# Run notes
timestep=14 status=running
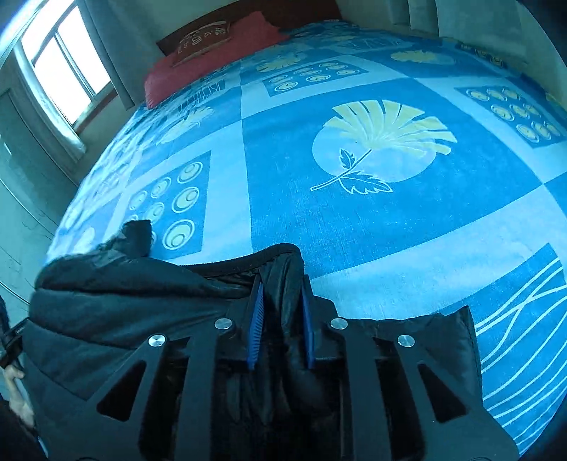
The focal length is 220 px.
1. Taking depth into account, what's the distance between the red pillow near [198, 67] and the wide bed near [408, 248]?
Roughly 1137 mm in a straight line.
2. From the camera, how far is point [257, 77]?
The depth is 397 mm.
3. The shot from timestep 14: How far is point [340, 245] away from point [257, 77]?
Somewhere around 452 mm.
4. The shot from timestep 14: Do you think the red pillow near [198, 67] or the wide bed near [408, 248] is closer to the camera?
The nearer one is the wide bed.
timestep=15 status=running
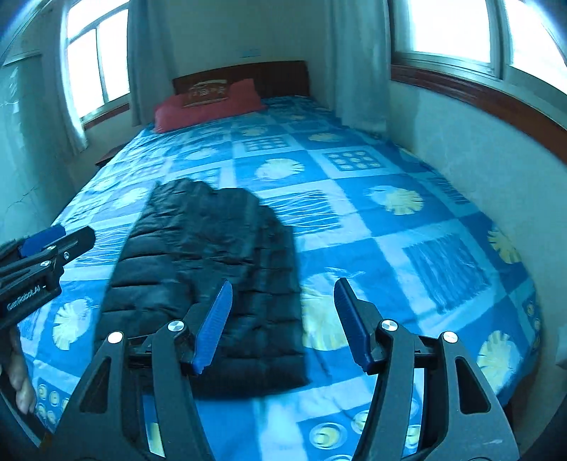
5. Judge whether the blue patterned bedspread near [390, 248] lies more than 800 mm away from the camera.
no
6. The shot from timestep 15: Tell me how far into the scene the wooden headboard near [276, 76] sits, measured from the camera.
1535 mm, roughly.
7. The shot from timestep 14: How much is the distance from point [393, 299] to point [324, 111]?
It comes to 203 mm.
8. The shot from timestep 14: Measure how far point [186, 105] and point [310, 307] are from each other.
It's about 610 mm.
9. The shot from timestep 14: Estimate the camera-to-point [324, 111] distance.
That's 213 mm.
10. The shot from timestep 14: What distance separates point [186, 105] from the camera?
Maybe 482 mm.
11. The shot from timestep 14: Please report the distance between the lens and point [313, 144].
I'd estimate 183 mm.
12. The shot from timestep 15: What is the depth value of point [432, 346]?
Its depth is about 62 mm.
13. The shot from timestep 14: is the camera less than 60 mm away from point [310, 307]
no
